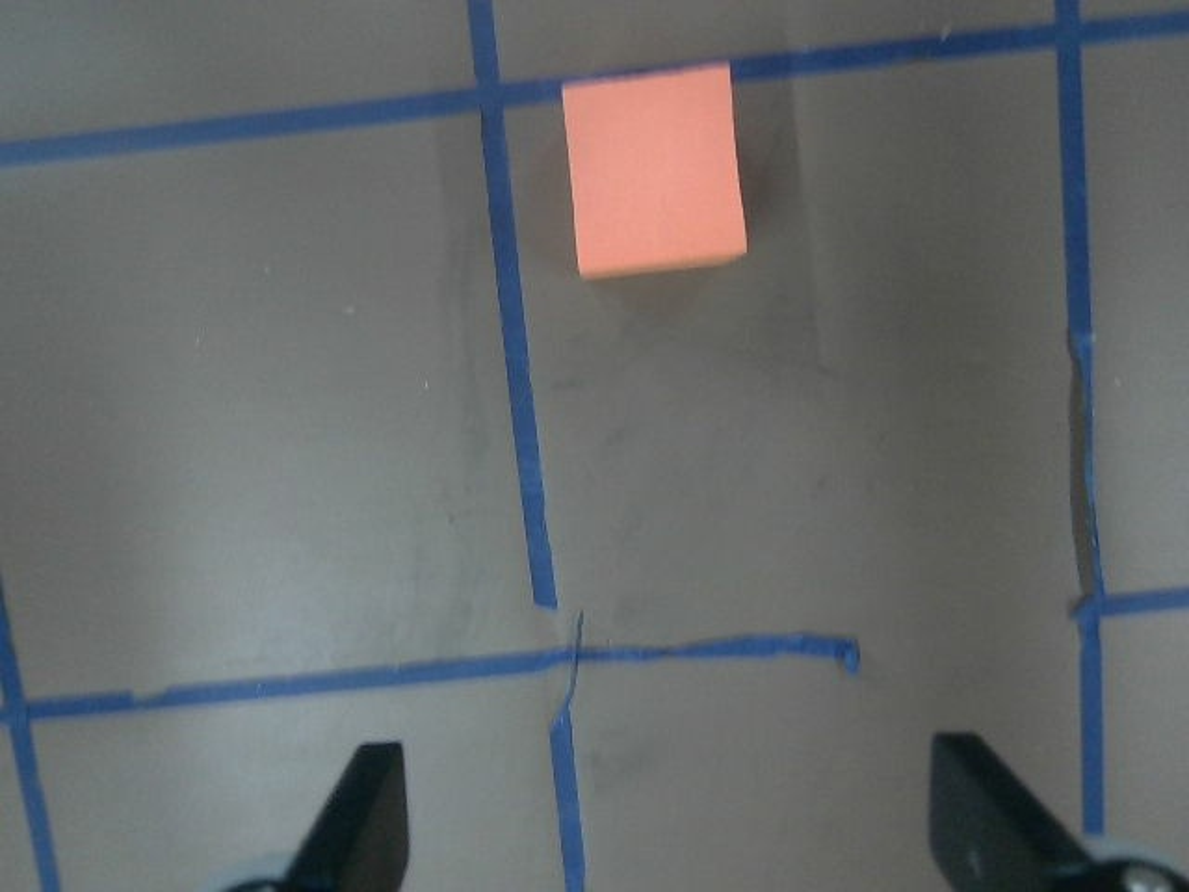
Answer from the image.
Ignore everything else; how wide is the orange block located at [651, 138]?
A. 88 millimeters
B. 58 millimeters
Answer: B
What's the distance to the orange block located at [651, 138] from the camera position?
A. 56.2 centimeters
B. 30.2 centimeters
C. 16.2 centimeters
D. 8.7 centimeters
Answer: B
